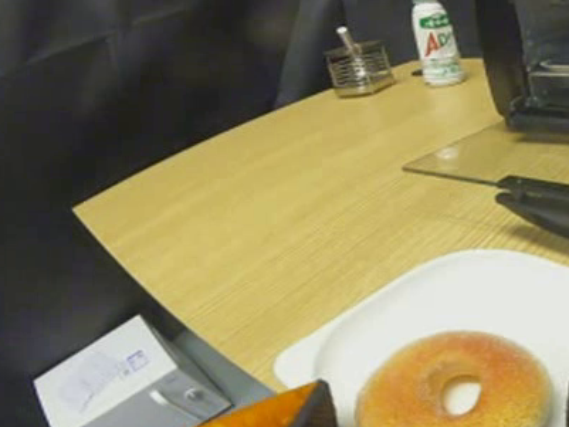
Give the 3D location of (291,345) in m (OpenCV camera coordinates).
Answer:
(0.001, 0.088, 0.266)

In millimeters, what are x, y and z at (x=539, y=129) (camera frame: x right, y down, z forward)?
(224, -91, 365)

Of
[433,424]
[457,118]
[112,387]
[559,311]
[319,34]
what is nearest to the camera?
[433,424]

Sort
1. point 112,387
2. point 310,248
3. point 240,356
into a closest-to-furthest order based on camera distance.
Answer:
1. point 240,356
2. point 310,248
3. point 112,387

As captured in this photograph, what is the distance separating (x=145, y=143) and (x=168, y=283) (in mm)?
789

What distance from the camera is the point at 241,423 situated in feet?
0.393

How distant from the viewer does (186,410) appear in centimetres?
99.1

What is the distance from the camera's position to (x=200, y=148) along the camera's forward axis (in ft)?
2.573

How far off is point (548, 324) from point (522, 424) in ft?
0.241

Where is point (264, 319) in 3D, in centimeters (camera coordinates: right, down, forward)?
(-1.6, 7.8, 29.9)

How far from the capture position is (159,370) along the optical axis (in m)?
0.968

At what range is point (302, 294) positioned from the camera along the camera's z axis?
30.7 cm

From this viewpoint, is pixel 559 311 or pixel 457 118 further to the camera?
pixel 457 118

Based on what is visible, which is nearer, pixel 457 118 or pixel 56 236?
pixel 457 118

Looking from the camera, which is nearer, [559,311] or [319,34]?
[559,311]

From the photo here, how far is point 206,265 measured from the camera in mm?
398

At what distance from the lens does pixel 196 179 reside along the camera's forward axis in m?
0.629

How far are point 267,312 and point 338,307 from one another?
0.174ft

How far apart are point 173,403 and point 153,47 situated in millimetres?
926

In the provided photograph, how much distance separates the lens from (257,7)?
1.154 meters

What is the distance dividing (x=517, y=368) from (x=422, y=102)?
0.549 meters

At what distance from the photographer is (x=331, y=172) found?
0.479 m

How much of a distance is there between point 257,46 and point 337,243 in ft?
3.369
